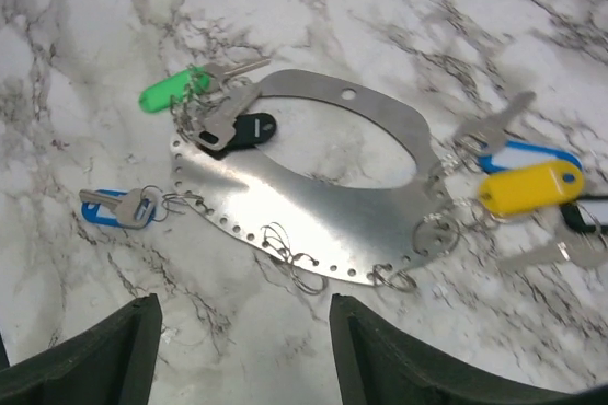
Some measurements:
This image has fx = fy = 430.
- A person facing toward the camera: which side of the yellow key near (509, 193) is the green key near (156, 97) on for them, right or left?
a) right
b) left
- a) right
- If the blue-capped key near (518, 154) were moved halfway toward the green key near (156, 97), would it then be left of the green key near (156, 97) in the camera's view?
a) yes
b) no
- b) no
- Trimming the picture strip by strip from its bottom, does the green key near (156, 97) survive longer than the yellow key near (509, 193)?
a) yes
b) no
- a) yes
